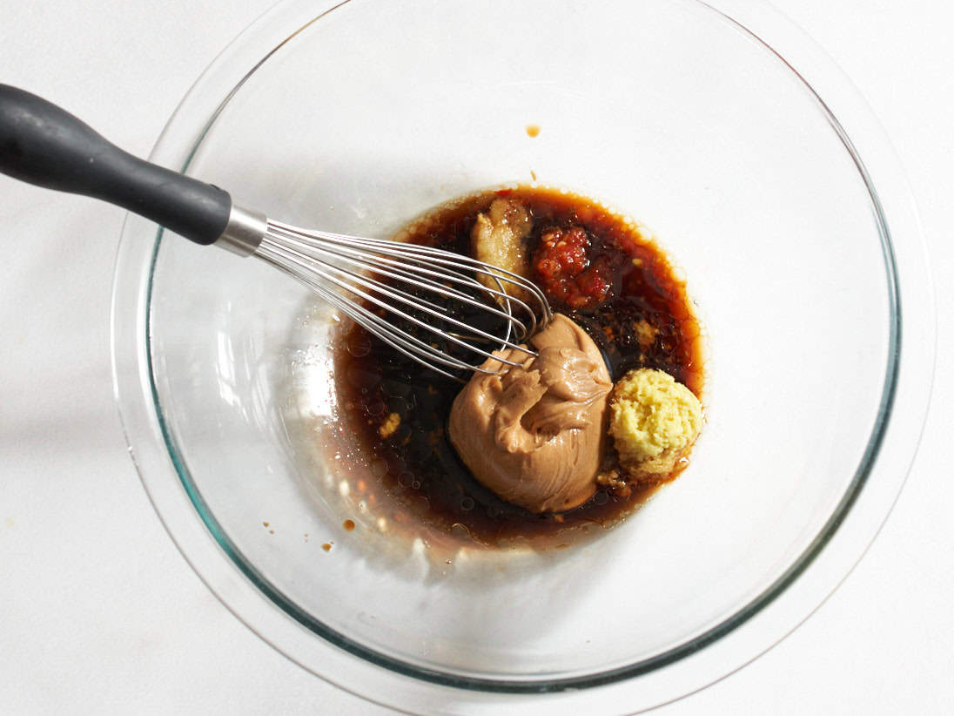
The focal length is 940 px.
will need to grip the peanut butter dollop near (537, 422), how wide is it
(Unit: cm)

About 5.5cm

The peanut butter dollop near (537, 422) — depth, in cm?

About 33.1cm

